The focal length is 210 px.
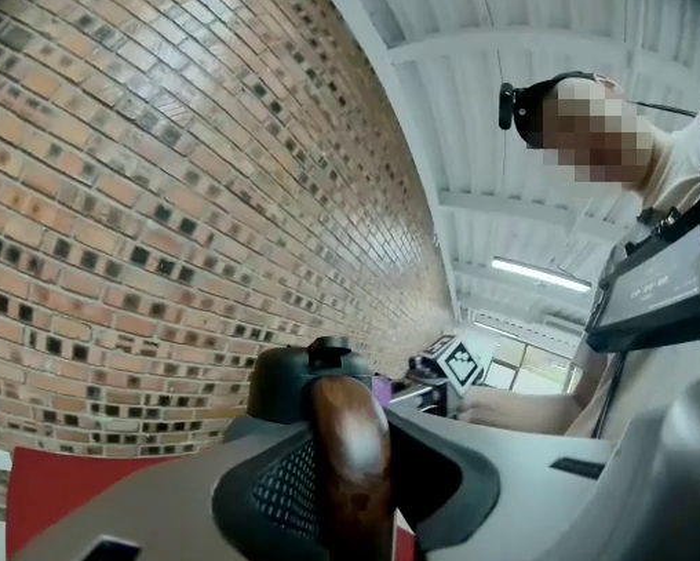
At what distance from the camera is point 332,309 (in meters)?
1.09

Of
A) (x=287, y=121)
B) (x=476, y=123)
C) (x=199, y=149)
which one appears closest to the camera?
(x=199, y=149)

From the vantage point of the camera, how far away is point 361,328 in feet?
4.57

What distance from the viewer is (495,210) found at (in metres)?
1.89

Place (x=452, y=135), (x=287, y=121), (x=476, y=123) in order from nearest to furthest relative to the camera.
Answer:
(x=287, y=121) → (x=476, y=123) → (x=452, y=135)

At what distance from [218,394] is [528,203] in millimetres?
2847

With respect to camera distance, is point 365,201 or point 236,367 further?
point 365,201

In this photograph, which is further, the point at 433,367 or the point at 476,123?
the point at 476,123

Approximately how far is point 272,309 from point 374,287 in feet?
2.51

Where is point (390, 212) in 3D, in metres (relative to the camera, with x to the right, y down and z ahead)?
(0.264, -0.446, 1.330)

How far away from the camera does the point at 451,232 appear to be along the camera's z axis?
2.98 metres

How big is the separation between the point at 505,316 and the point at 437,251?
3427 mm

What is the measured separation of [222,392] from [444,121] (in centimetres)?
233.0

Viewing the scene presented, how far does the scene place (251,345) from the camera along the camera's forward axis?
739 mm

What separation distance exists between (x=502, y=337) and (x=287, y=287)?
5.93 m

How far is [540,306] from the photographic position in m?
3.54

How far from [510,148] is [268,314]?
84.64 inches

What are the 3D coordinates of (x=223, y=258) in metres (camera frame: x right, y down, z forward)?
(-0.394, -0.075, 0.598)

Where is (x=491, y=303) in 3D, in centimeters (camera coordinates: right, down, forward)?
(337.8, 50.9, 439.0)

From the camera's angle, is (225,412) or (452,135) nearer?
(225,412)

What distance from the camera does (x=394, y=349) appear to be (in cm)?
208.0

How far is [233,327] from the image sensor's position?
0.67m

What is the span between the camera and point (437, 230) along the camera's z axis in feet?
7.35
